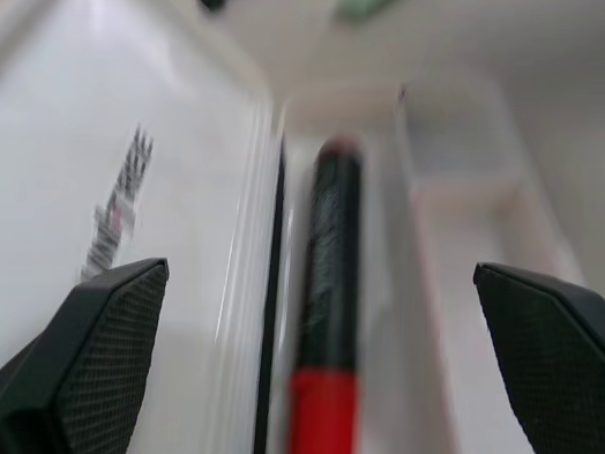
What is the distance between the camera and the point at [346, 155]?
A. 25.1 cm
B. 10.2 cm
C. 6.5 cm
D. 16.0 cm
D
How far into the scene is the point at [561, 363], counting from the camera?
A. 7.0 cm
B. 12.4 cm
A
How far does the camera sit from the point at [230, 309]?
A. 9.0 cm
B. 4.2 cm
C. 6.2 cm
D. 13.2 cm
D
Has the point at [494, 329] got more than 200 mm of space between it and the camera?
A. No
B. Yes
A
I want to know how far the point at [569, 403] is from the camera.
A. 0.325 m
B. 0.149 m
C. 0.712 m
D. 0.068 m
D
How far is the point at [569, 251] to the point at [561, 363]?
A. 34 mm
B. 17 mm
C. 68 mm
C
